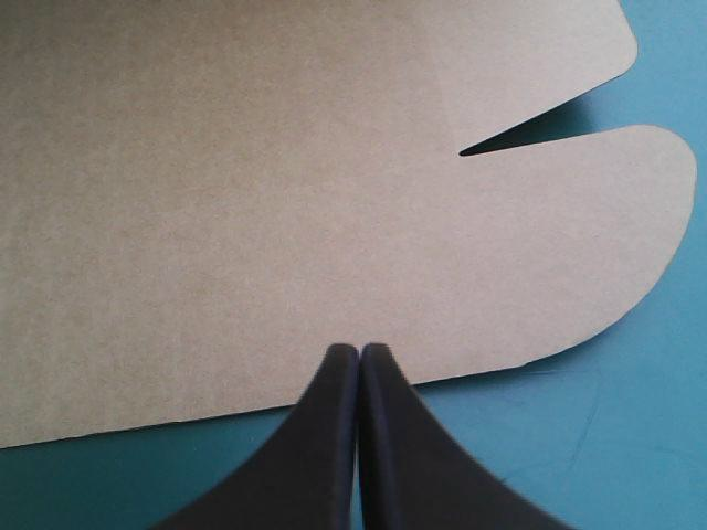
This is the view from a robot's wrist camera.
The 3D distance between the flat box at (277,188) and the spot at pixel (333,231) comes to 1.5 inches.
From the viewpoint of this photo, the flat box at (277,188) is 11.0 inches away.
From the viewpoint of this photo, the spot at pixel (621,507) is 8.2 inches away.
